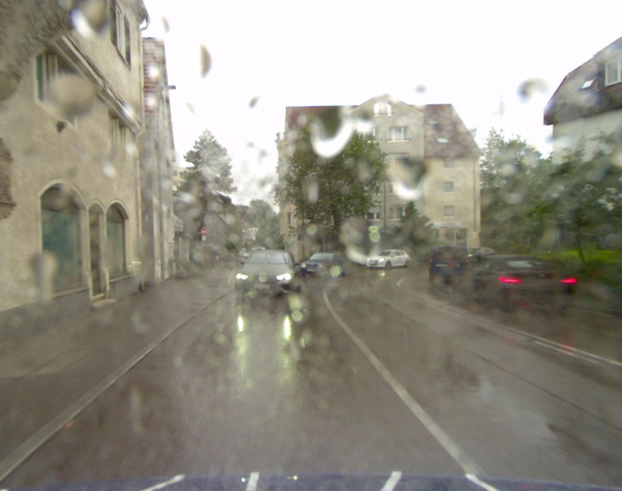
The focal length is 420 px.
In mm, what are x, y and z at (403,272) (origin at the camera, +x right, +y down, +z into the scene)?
(5751, 1745, 28023)

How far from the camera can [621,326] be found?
11215mm

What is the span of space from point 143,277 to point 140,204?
2.48 m

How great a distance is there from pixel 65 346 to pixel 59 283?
1.94 meters

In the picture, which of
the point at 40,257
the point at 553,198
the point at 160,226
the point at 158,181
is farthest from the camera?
the point at 160,226

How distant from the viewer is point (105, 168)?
10459mm

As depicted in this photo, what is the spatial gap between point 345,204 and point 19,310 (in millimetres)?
35218

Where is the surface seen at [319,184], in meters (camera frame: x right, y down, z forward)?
(0.47, -5.27, 37.04)

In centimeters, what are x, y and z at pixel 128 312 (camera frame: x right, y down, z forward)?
(-466, 170, 1011)

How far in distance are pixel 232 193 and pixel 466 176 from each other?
27937 mm

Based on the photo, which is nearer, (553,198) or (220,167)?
(553,198)

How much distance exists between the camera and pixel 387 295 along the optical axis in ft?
48.6

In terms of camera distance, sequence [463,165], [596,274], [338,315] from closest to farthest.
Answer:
[338,315] → [596,274] → [463,165]

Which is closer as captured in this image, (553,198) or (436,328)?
(436,328)

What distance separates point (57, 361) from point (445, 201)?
46.7 m

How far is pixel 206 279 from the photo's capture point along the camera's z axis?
20583 mm

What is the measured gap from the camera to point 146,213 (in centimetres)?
1593

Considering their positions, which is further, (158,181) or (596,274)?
(158,181)

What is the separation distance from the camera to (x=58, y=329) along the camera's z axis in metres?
7.28

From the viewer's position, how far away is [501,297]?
10576 mm

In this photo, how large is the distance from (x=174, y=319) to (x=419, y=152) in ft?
132

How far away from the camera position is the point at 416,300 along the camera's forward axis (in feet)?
44.0

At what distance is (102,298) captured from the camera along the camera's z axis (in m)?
10.1
